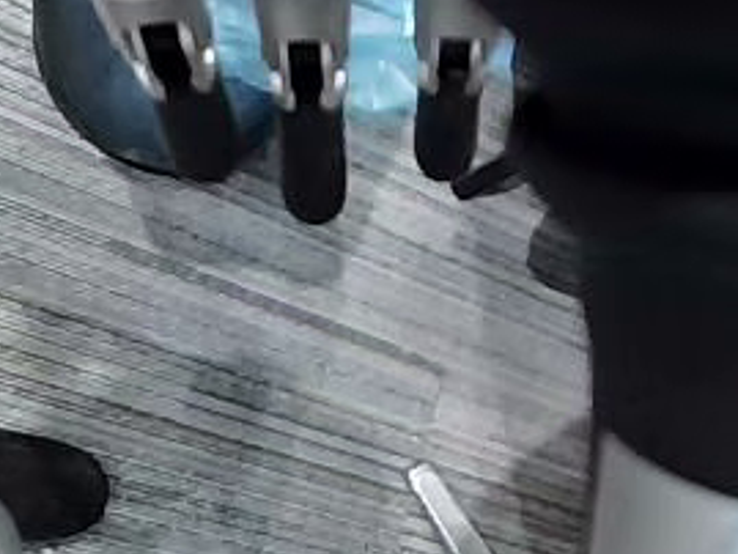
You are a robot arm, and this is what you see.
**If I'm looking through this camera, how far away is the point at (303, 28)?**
roughly 14.9cm

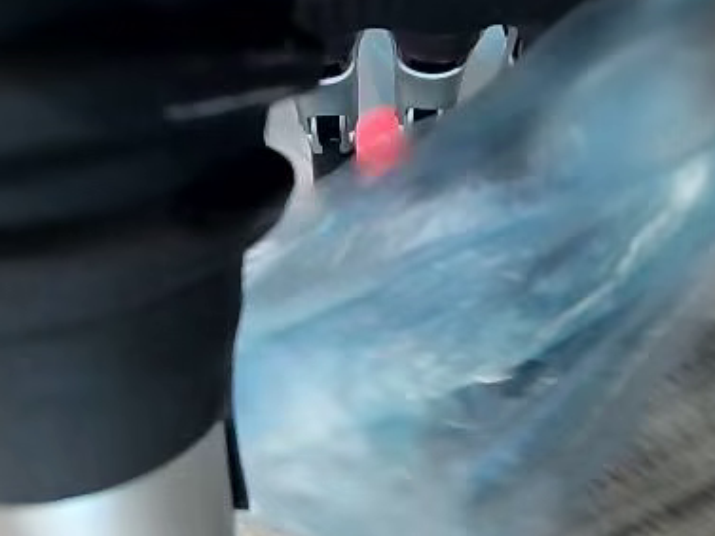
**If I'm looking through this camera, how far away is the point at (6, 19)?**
roughly 4.2cm

